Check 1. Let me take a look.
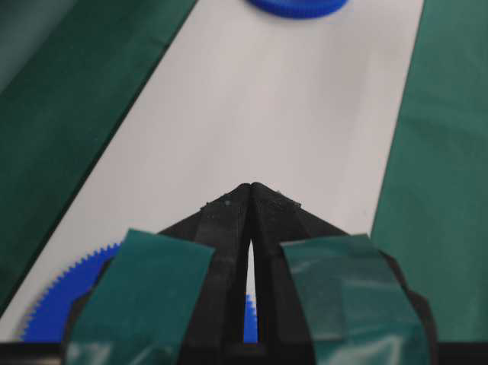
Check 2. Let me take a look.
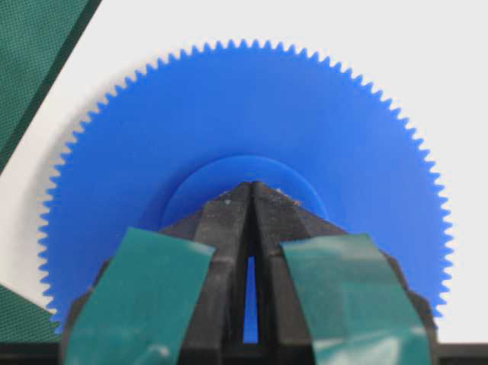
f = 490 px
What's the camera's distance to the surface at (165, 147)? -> Approximately 0.140m.
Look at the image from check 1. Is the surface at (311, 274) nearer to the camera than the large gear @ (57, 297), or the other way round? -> The surface at (311, 274) is the nearer one.
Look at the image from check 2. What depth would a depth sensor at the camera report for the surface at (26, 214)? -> It's 0.155m away.
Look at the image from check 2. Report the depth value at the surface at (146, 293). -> Somewhere near 0.073m.
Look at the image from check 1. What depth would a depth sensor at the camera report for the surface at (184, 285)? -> Estimated at 0.077m.
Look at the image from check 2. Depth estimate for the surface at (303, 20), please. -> Roughly 0.154m from the viewpoint.
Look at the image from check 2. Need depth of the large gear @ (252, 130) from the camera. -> The camera is 0.141m from the large gear @ (252, 130).
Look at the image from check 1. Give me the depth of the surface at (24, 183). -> Around 0.338m.
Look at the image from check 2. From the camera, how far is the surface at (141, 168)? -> 0.146m from the camera.
